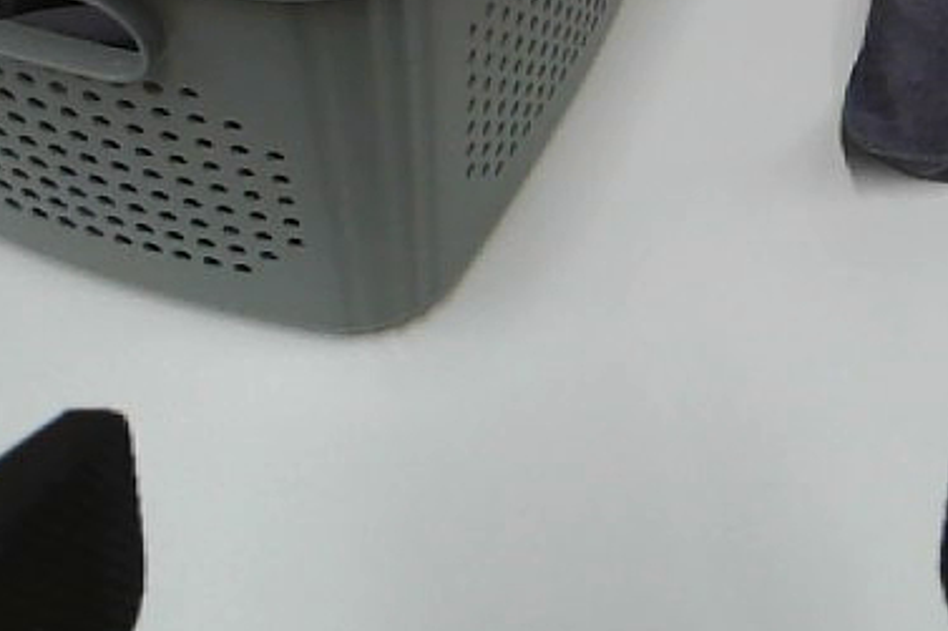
Lateral offset, tool tip to the basket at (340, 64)? left by 4.7 cm
